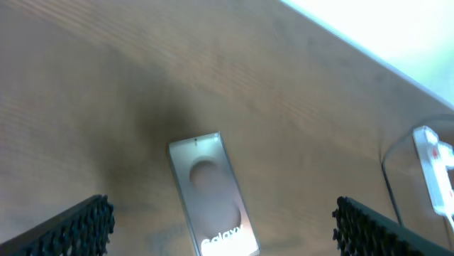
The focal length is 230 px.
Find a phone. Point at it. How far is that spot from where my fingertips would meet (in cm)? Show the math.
Where the fingertips would meet: pixel (226, 210), depth ≈ 9.5 cm
Phone: pixel (223, 234), depth ≈ 27.8 cm
Ahead = object depth - fingertip depth = 27.8 - 9.5 = 18.3 cm
Right of the fingertips ≈ -0.6 cm
Down from the fingertips ≈ 9.4 cm
Straight-line distance = sqrt(ahead^2 + right^2 + down^2) = sqrt(18.3^2 + (-0.6)^2 + 9.4^2) = 20.6 cm
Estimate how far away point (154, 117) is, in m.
0.30
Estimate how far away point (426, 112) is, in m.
0.69
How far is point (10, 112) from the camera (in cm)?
23.3
